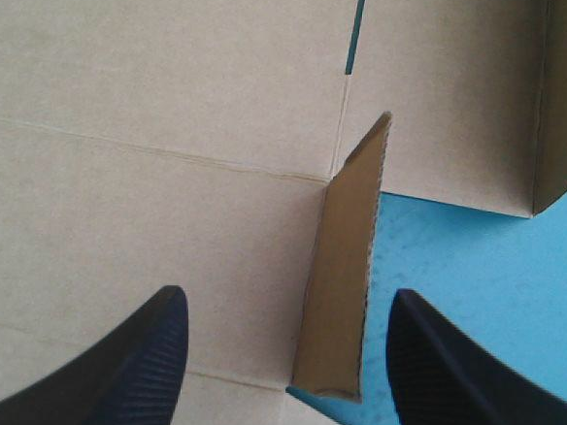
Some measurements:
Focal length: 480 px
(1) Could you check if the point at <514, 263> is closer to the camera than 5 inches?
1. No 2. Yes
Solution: 1. No
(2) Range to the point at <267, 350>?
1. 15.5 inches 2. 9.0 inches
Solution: 2. 9.0 inches
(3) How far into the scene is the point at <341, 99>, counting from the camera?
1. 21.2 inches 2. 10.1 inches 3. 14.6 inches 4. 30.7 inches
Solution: 2. 10.1 inches
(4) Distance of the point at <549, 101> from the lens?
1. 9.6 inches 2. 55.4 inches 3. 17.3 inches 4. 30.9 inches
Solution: 1. 9.6 inches
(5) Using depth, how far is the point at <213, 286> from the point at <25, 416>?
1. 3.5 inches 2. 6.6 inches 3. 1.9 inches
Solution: 2. 6.6 inches
